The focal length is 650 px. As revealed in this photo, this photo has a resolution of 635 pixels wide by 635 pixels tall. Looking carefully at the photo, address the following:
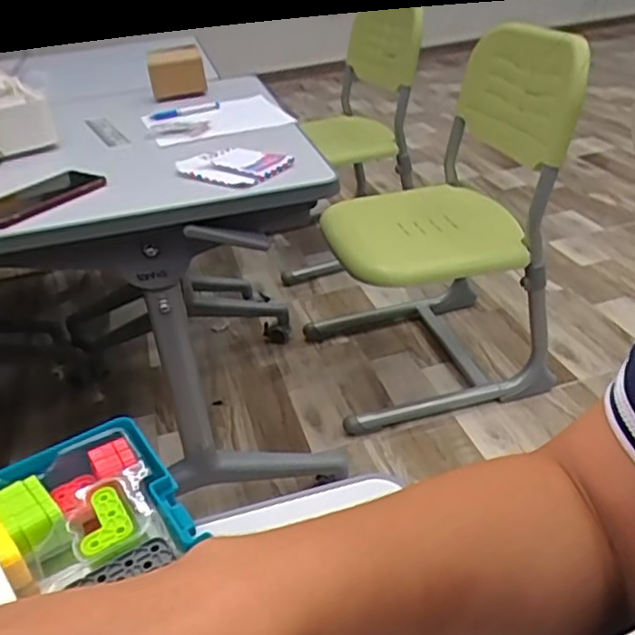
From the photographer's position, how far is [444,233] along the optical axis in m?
1.149

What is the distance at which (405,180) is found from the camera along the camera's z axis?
4.789ft

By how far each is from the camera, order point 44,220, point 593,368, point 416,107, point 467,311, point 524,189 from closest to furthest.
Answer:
point 44,220
point 593,368
point 467,311
point 524,189
point 416,107

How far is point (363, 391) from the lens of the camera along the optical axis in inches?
53.04

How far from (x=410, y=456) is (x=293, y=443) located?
259 mm

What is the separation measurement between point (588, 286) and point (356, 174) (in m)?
0.613

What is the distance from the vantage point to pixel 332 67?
213.2cm

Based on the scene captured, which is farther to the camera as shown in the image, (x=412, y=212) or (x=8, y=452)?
(x=8, y=452)

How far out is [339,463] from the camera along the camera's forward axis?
1.096 metres

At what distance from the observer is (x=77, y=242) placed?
71.3 centimetres

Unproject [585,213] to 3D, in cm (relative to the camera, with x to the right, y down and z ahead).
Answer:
(70.7, -27.4, 170.3)

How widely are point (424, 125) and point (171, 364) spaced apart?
1.087m

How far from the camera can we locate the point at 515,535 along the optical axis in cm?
25.6

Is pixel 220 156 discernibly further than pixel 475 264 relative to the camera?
No

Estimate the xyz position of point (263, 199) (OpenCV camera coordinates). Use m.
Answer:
(-0.059, -0.130, 0.710)

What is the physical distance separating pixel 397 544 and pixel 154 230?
1.868 feet

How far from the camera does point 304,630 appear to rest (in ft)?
0.592

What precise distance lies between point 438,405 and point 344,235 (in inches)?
15.13

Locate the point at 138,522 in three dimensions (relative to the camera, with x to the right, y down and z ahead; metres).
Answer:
(-0.086, 0.098, 0.309)

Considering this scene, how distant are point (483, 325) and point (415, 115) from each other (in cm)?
85.2

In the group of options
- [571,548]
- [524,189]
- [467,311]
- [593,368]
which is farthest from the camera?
[524,189]

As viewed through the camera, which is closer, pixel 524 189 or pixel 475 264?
pixel 475 264

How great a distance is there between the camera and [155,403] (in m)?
1.386
